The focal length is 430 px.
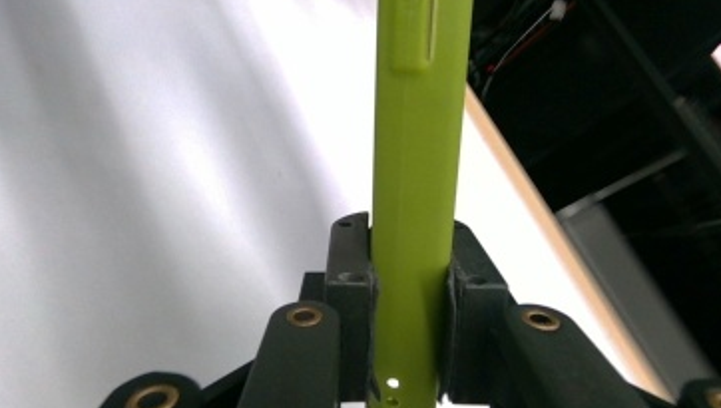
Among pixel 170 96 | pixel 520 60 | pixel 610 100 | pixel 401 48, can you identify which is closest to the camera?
pixel 401 48

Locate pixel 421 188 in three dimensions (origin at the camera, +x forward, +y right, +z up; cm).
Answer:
(7.6, 1.1, 0.3)

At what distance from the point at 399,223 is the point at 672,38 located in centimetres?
126.3

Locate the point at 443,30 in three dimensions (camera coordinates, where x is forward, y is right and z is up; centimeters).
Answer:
(7.0, 1.3, 2.8)

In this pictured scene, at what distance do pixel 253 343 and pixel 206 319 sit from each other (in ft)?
0.067

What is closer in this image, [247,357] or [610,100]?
[247,357]

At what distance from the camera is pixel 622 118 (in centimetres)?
137.0

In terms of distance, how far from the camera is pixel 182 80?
0.205m

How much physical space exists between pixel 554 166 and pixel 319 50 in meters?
1.409

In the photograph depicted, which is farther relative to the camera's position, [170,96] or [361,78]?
[361,78]

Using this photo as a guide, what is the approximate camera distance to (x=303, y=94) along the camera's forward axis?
0.855 feet

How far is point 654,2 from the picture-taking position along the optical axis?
105.0cm

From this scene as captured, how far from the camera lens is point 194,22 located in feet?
0.756

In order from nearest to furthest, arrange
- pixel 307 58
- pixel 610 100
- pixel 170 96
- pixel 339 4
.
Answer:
pixel 170 96 < pixel 307 58 < pixel 339 4 < pixel 610 100

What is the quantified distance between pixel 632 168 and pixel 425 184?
5.159ft

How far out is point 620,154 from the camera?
140.0cm

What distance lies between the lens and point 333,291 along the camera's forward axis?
2.88 inches

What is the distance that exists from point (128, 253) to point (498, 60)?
1.639 m

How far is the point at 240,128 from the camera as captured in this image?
0.702 ft

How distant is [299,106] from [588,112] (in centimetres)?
137.4

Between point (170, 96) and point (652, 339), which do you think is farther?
point (652, 339)

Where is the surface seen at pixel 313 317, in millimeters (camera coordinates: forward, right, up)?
(69, -8, -18)

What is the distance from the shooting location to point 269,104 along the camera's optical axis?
237mm
